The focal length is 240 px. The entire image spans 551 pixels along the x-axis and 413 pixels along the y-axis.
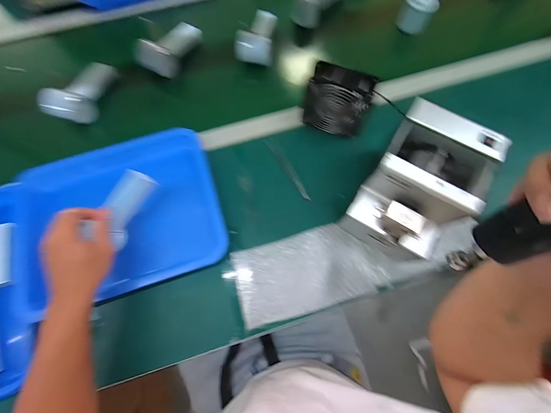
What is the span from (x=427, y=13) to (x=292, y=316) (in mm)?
698

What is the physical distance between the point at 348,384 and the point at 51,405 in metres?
0.37

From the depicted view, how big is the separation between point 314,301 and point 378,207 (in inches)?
7.04

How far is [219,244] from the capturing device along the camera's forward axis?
391 mm

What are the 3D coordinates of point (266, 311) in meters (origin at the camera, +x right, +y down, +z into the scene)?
(-0.015, 0.169, 0.382)

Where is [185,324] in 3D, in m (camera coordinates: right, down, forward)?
(-0.152, 0.199, 0.403)

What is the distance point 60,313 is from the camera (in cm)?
29.5

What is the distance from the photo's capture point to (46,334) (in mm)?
292

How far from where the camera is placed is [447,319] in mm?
268

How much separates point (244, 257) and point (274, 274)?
0.193 ft

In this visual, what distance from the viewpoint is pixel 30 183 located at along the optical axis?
15.72 inches

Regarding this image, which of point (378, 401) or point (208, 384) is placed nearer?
point (378, 401)

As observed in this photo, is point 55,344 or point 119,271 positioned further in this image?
point 119,271

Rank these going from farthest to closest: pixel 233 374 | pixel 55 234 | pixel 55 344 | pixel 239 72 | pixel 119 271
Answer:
pixel 239 72 > pixel 233 374 > pixel 119 271 > pixel 55 234 > pixel 55 344

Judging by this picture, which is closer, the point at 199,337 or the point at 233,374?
the point at 199,337

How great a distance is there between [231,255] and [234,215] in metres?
0.07

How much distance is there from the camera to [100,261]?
1.065 ft

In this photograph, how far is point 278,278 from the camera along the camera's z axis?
15.72 inches

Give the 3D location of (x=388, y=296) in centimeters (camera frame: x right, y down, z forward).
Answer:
(48.8, 38.7, 103.2)

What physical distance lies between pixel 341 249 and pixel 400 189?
0.14 m

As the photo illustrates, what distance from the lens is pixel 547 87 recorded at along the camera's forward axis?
343mm

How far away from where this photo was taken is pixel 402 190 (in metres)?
0.34

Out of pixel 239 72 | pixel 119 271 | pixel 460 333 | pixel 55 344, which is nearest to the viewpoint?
pixel 460 333
